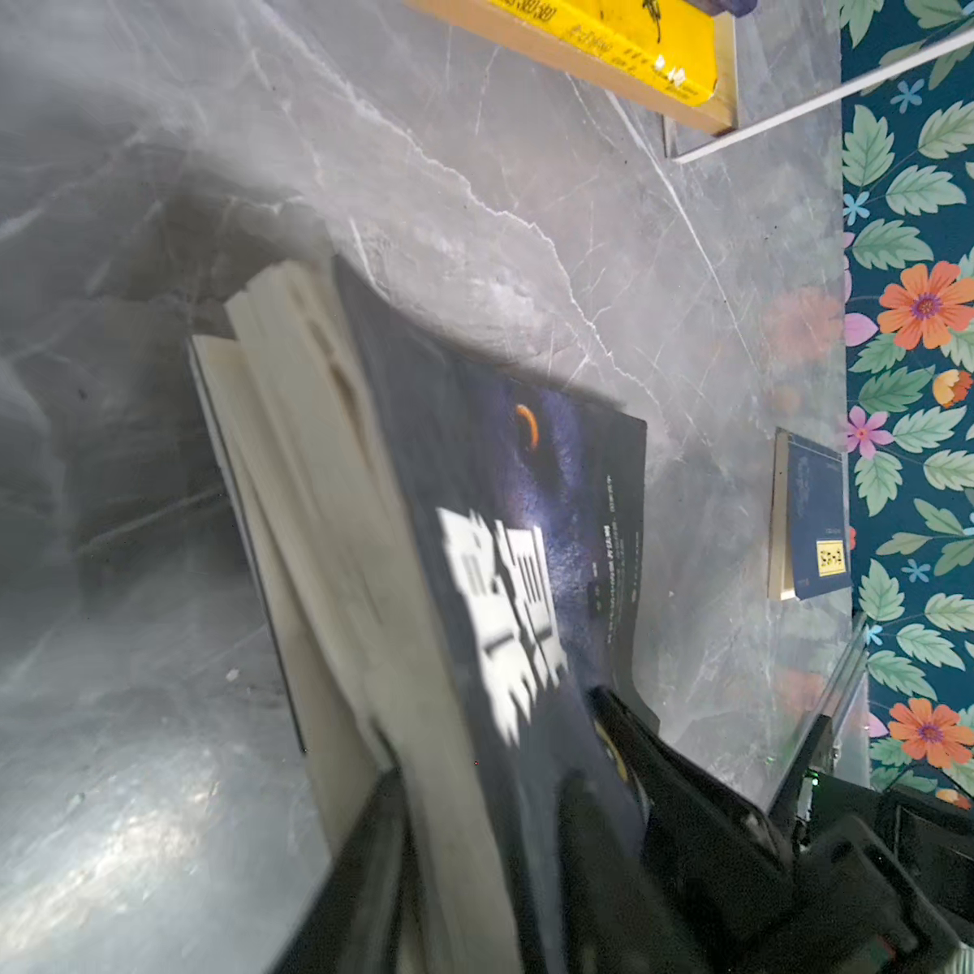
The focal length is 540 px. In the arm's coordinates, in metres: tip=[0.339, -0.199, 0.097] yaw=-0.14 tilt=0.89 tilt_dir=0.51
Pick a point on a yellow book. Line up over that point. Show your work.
Yellow book: at (652, 38)
Spot straight below the gripper: (269, 694)
Gap right in the picture ≈ 0.112 m
Gap up in the picture ≈ 0.207 m
Picture right, in the arm's axes = (cos(yaw), sin(yaw)) = (cos(-0.14), sin(-0.14)) = (0.990, -0.140)
Picture up, in the arm's axes = (-sin(yaw), cos(yaw)) = (0.140, 0.990)
Move = gap right × picture right + gap up × picture up = 0.112 × (0.990, -0.140) + 0.207 × (0.140, 0.990) = (0.140, 0.189) m
Goal = tip + move = (0.339, -0.199) + (0.140, 0.189) = (0.479, -0.010) m
Length of the move = √(0.140² + 0.189²) = 0.235 m
Lined up to begin with (within 0.02 m)? 0.235 ≥ 0.02, so no
